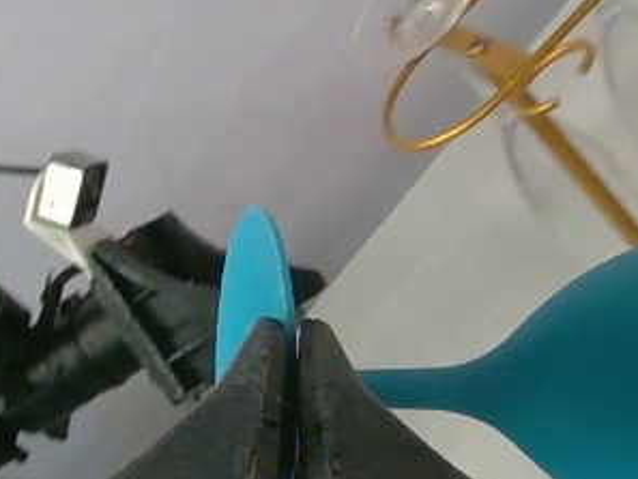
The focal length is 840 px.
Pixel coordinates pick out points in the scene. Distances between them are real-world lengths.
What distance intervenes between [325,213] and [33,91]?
1.126ft

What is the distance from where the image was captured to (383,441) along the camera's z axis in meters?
0.091

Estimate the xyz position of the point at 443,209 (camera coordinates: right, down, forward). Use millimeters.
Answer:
(126, -31, 856)

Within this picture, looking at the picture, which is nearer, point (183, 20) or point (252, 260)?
point (252, 260)

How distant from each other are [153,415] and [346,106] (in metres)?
0.413

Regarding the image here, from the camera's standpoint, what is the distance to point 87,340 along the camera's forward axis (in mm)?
497

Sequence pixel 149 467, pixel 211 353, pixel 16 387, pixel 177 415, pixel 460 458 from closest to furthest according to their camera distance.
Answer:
1. pixel 149 467
2. pixel 211 353
3. pixel 16 387
4. pixel 460 458
5. pixel 177 415

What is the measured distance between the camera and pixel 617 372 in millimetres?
174

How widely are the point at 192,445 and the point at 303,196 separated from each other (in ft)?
2.785

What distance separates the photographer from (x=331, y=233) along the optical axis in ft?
3.168

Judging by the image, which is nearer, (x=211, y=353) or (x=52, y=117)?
(x=211, y=353)

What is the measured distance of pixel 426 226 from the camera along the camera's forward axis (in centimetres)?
85.9

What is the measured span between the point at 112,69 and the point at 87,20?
0.052m

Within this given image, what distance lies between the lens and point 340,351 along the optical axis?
4.92 inches

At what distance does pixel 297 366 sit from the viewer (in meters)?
0.124

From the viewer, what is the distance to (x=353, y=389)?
0.107 m

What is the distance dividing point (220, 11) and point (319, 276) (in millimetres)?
370

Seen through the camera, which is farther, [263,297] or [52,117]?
[52,117]

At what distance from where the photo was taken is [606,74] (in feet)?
1.527

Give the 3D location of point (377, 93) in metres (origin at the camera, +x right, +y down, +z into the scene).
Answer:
(0.063, -0.161, 0.929)

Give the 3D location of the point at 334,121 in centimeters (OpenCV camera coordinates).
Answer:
(1.6, -12.9, 91.8)

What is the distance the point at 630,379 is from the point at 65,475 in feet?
2.889

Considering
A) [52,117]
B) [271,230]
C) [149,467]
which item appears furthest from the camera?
[52,117]
